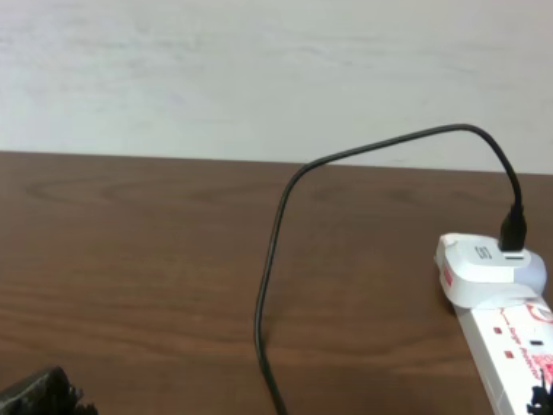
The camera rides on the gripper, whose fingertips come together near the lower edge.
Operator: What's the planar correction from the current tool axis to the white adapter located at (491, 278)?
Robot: 131 mm right; 93 mm down
